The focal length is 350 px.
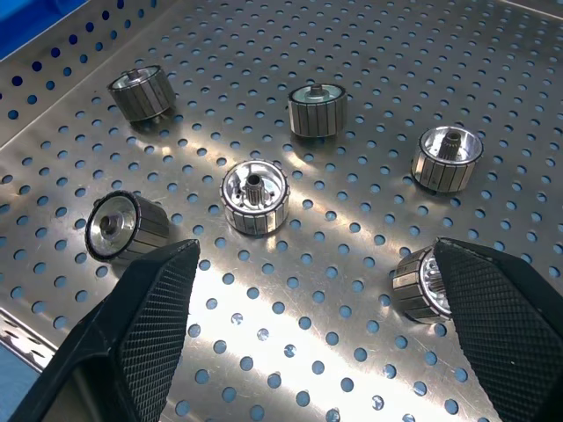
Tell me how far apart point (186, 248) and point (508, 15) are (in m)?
0.37

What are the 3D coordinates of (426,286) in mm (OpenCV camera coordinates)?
(71, 37, 165)

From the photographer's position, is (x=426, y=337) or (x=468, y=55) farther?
(x=468, y=55)

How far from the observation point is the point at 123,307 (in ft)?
0.21

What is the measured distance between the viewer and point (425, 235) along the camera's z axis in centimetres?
21.0

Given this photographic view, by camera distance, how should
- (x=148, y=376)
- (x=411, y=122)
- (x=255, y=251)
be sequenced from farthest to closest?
1. (x=411, y=122)
2. (x=255, y=251)
3. (x=148, y=376)

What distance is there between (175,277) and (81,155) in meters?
0.20

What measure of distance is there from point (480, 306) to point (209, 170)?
0.608 feet

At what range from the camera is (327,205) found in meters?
0.22

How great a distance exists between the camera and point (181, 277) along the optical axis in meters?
0.09

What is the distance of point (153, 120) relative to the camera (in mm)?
254

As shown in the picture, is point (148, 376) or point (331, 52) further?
point (331, 52)

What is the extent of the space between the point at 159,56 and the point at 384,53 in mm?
187

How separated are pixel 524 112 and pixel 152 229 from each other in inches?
10.85

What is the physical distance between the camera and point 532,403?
0.208 ft

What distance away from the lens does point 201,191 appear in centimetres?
22.5

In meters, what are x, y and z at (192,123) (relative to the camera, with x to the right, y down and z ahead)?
(-0.061, -0.062, 0.252)

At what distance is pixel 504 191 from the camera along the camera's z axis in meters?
0.23

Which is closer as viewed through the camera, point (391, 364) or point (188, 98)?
point (391, 364)

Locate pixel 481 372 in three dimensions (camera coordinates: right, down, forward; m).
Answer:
(0.047, 0.037, 0.078)

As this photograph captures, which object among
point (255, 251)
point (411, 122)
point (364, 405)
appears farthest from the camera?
point (411, 122)

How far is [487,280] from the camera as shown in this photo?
0.255 ft

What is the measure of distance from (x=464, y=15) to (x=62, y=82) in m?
0.35
